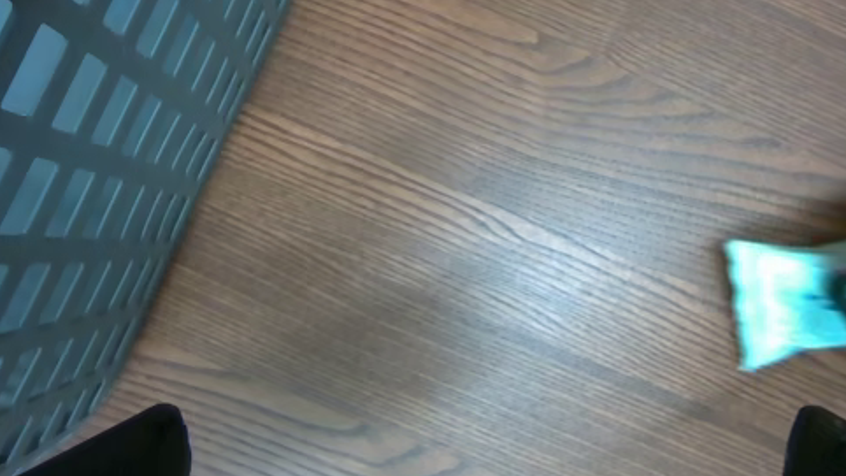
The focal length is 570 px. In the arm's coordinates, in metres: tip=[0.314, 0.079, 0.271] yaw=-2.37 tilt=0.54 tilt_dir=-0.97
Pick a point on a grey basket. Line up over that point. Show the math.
Grey basket: pixel (99, 21)
Going straight down, the gripper lands at: (432, 321)
Offset right in the image ≈ -0.113 m
Offset up in the image ≈ 0.107 m
Image right, in the arm's axes = (cos(yaw), sin(yaw)) = (cos(-2.37), sin(-2.37)) = (-0.717, -0.697)
Image up, in the arm's axes = (-sin(yaw), cos(yaw)) = (0.697, -0.717)
Move = offset right · image right + offset up · image up = -0.113 · (-0.717, -0.697) + 0.107 · (0.697, -0.717) = (0.156, 0.002) m
Target = tip + move = (0.314, 0.079) + (0.156, 0.002) = (0.470, 0.081) m
Distance to move = √(0.156² + 0.002²) = 0.156 m
Lined up before moving (within 0.02 m)? 0.156 ≥ 0.02, so no
